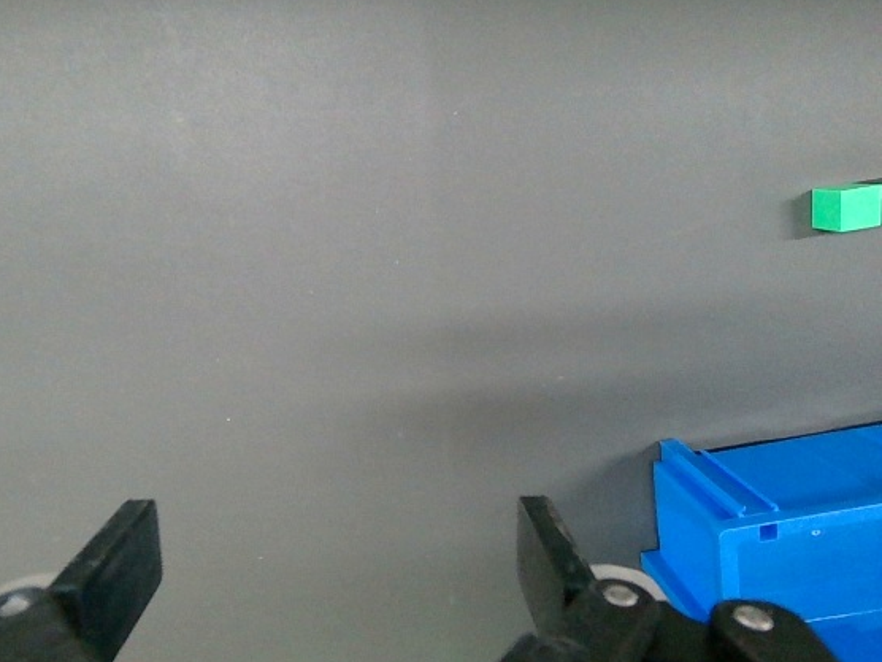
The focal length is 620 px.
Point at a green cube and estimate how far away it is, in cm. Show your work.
Position in the image: (841, 208)
Edges: (847, 186), (847, 230)
Span in pixels = 230 − 186 = 44 px
Real span ≈ 3.7 cm
Depth = focal length × real span / span in pixels = 620 × 3.7 / 44 = 52.1 cm
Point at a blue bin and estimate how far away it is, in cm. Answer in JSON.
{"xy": [774, 521], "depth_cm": 44.3}
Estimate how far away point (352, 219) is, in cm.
53.5
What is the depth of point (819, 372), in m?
0.57
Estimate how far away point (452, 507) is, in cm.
59.0
